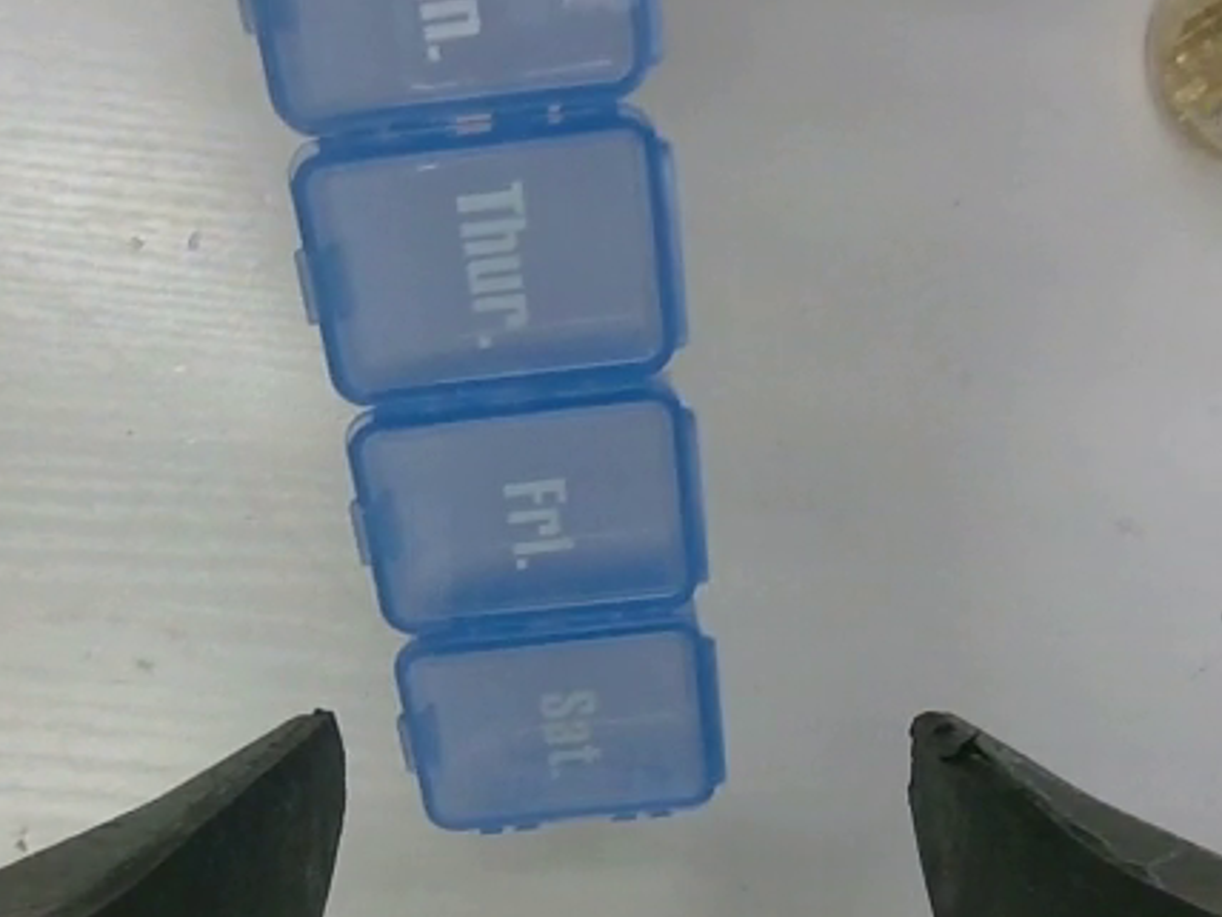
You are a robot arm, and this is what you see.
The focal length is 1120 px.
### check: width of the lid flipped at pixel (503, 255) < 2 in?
Yes

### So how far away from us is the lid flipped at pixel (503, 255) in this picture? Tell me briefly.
Estimated at 4.5 in.

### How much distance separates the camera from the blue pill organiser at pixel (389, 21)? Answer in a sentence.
The depth is 4.1 in.

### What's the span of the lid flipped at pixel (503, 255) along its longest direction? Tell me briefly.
Estimated 1.5 in.

